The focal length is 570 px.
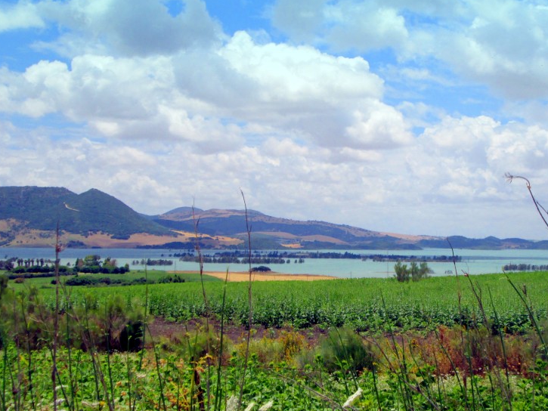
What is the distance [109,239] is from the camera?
4718 cm

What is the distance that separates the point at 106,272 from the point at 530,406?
25309 millimetres

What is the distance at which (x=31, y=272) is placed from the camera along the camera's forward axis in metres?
19.2

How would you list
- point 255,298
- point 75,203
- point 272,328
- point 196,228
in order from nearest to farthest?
point 196,228 → point 272,328 → point 255,298 → point 75,203

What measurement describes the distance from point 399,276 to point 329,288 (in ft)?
27.4

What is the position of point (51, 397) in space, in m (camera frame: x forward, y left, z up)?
(5.62, 2.07, -1.79)

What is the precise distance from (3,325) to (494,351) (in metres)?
7.36

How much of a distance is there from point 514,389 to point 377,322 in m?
4.30

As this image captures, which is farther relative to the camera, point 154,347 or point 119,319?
point 119,319

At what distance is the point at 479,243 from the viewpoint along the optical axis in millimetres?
61727

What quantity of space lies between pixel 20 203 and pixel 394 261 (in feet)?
74.5

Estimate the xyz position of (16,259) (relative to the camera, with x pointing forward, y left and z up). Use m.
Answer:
(21.20, 9.12, -1.90)

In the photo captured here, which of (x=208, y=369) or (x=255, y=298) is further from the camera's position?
(x=255, y=298)

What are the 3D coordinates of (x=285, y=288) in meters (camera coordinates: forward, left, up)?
(24.04, -0.50, -3.44)

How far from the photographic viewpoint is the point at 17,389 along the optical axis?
2.28 metres

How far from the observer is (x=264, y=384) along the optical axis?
19.4 feet

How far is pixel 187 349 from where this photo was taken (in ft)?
17.5

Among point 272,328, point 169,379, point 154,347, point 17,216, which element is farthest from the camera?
point 17,216

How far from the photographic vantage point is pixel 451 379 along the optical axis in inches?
257

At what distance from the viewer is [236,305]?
19067 millimetres

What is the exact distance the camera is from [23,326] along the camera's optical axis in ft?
28.7

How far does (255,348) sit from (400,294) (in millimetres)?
12615

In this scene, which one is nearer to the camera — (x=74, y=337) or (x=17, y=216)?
(x=74, y=337)
